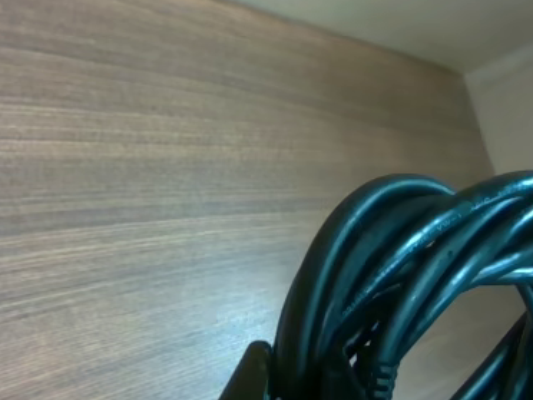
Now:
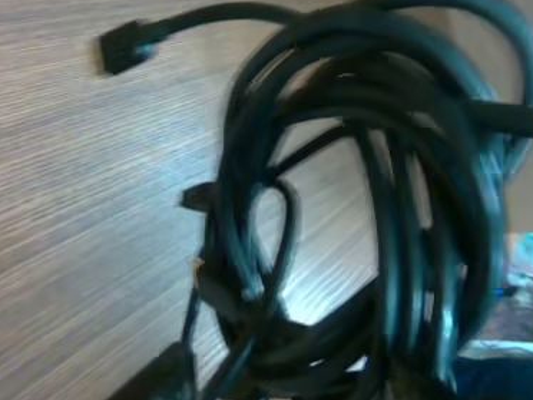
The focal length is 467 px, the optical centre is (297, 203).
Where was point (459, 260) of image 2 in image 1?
moved
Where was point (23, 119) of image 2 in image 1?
[125, 356]
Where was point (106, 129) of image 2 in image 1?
[189, 366]
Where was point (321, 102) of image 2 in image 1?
moved
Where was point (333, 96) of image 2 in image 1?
moved
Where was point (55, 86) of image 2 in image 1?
[156, 327]
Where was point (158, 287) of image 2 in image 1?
out of view
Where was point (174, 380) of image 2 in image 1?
on the gripper
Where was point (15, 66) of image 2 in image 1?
[130, 311]
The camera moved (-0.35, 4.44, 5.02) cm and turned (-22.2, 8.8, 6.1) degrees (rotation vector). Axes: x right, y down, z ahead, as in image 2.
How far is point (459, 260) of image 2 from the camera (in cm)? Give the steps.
Match in image 1: it moved, so can't triangulate
Estimated depth ≈ 10.2 cm
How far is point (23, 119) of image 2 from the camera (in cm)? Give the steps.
Match in image 1: (125, 356)
Lens distortion: small
Without the rotation = (125, 356) rotated by (22.2, -8.8, -6.1) degrees = (59, 195)
Shift in y = 195 - 119 = 76 px
Pixels from centre = 195 - 203 = -8 px
Depth = (focal length * move down - pixels from centre * move ahead) / shift = (467 * 4.44 - (-8) * 5.02) / 76 = (2073.48 - (-40.16)) / 76 = 2113.64 / 76 = 27.8 cm
